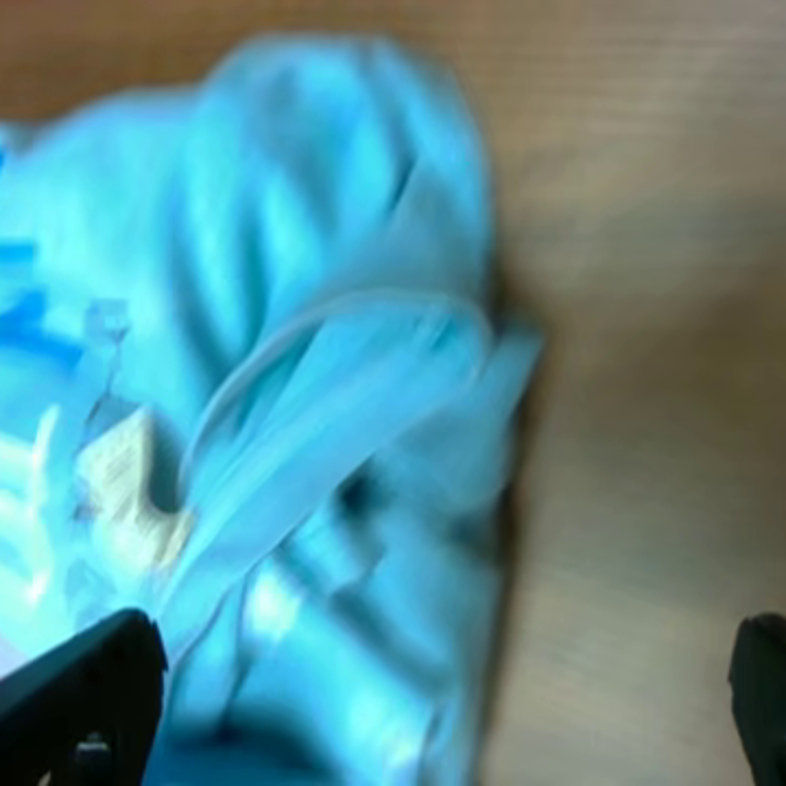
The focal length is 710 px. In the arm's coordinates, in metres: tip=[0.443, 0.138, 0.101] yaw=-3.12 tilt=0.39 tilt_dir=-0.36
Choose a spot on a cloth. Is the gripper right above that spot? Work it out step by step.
Cloth: pixel (225, 367)
Where the gripper would land: (588, 416)
Offset right in the image: about -0.095 m
Offset up in the image: about 0.010 m
Image right, in the arm's axes = (cos(yaw), sin(yaw)) = (cos(-3.12), sin(-3.12)) = (-1.000, -0.022)
Image up, in the arm's axes = (-sin(yaw), cos(yaw)) = (0.022, -1.000)
Move = offset right * image right + offset up * image up = -0.095 * (-1.000, -0.022) + 0.010 * (0.022, -1.000) = (0.095, -0.008) m
Target = tip + move = (0.443, 0.138) + (0.095, -0.008) = (0.538, 0.130) m
Distance to move = sqrt(0.095^2 + (-0.008)^2) = 0.095 m
Lined up (within 0.02 m)? 0.095 >= 0.02, so no
